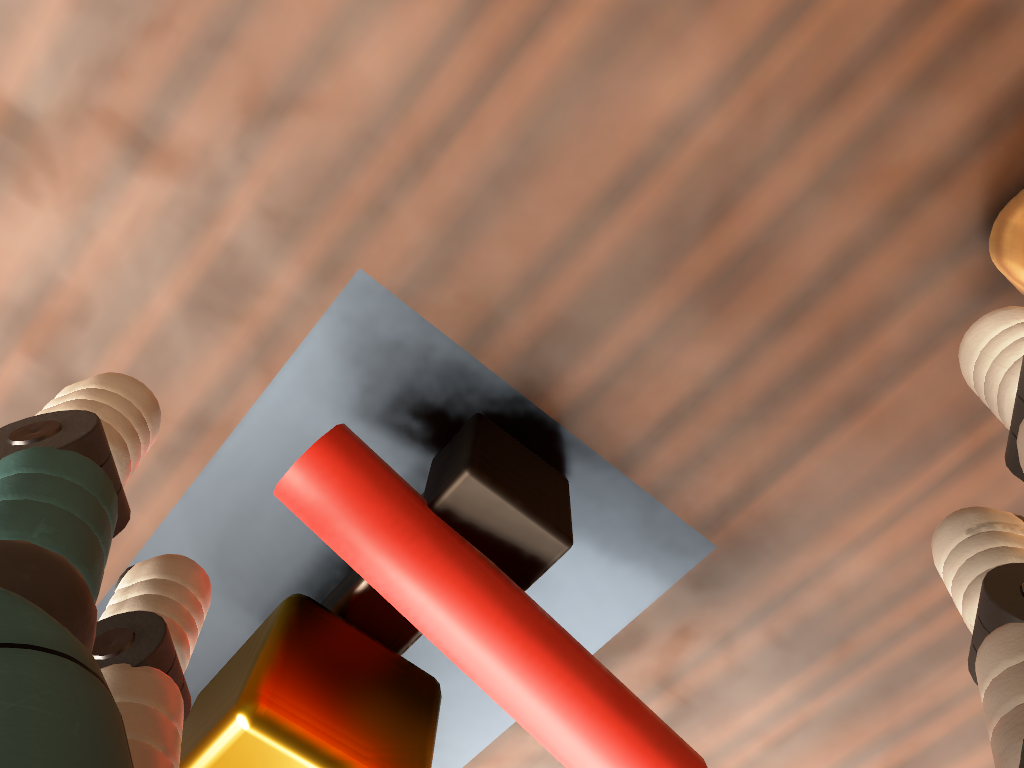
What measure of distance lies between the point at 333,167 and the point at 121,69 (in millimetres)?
49

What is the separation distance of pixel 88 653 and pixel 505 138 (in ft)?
0.43

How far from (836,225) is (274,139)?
0.13 metres

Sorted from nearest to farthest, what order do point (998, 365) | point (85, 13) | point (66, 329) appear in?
point (998, 365), point (85, 13), point (66, 329)

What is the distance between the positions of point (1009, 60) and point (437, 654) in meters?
0.20

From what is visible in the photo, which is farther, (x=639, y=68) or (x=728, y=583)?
(x=728, y=583)

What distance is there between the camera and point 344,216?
0.18 meters

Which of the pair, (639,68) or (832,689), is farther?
(832,689)

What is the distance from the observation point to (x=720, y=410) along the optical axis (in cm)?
19.3

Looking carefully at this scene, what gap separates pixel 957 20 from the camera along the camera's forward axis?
15.7 cm

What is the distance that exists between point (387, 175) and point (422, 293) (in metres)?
0.03

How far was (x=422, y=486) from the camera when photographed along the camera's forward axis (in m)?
0.20

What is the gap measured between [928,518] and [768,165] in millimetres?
106

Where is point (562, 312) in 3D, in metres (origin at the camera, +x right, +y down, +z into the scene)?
(0.012, -0.017, 0.184)

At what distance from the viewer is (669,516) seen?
0.676 feet

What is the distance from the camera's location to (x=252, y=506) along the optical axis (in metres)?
0.21

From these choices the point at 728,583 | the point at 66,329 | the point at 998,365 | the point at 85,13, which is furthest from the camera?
the point at 728,583

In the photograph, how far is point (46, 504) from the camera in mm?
89

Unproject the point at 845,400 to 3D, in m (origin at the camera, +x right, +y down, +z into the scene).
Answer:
(0.083, 0.004, 0.191)

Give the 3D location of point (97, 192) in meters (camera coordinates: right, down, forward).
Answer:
(-0.095, -0.044, 0.176)

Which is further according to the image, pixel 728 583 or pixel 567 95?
pixel 728 583

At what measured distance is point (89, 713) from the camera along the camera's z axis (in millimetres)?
61

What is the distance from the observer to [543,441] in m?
0.20
